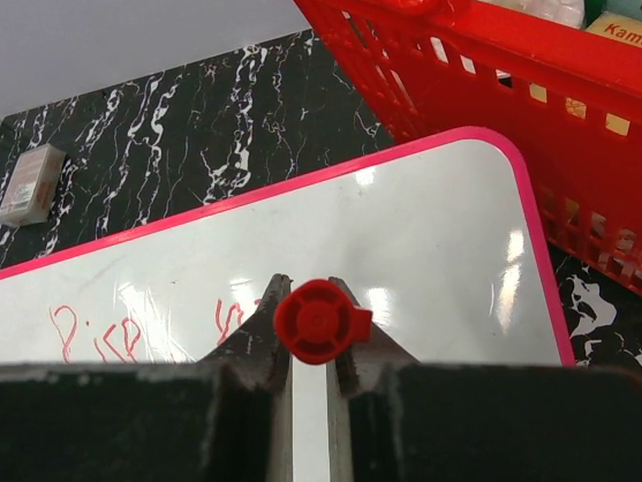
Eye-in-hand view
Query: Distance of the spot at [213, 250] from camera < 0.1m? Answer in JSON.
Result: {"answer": false}
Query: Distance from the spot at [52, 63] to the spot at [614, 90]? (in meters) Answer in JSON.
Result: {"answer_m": 0.739}
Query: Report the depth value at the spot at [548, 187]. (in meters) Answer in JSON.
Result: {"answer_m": 0.246}
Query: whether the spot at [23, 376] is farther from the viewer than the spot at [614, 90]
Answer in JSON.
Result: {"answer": false}
